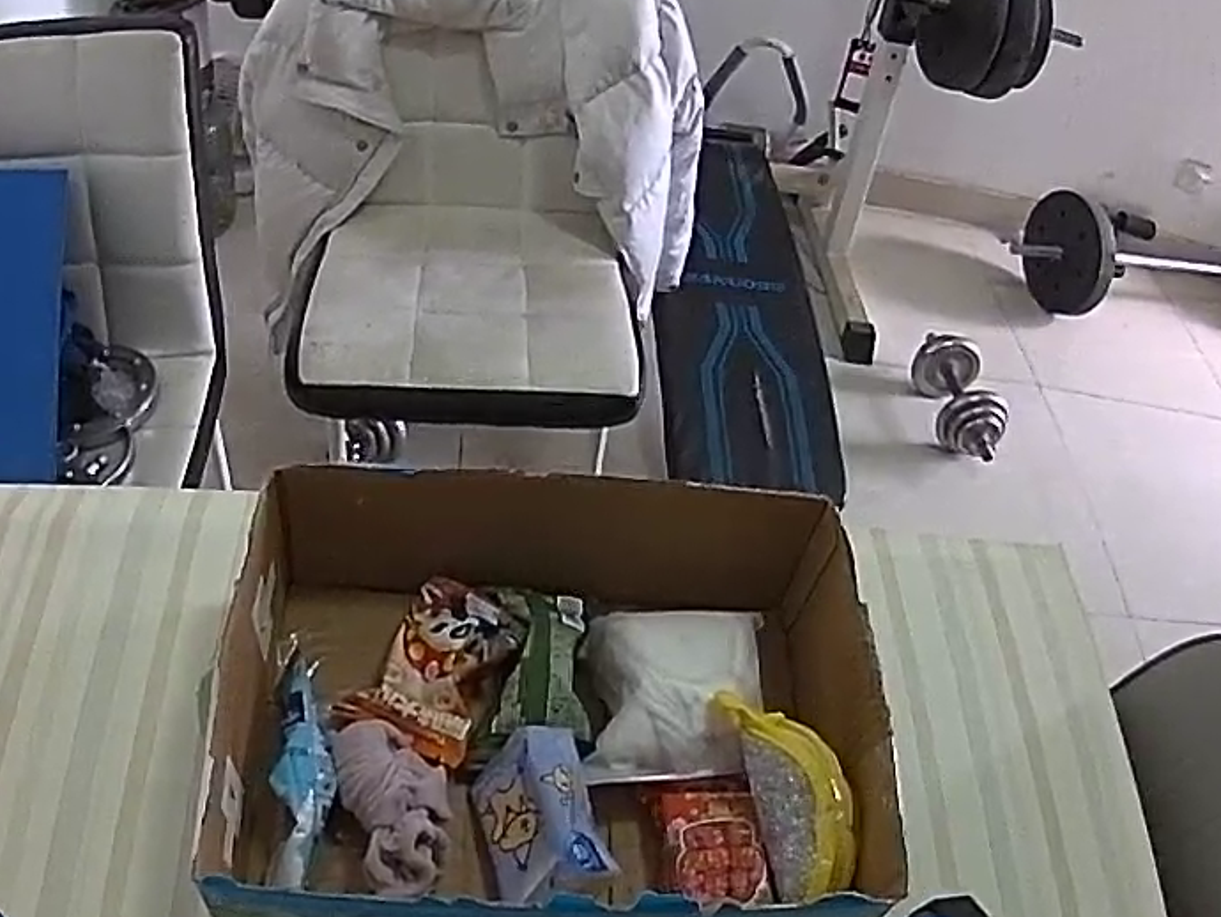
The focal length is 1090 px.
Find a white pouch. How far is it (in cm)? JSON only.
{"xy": [673, 687], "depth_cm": 59.1}
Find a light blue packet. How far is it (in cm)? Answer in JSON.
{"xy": [531, 829], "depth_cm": 55.0}
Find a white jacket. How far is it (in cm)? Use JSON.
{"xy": [623, 71], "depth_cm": 130.9}
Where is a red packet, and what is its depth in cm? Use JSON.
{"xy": [706, 847], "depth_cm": 55.7}
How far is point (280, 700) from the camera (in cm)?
62.1
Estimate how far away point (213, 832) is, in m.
0.51
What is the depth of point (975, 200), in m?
2.33
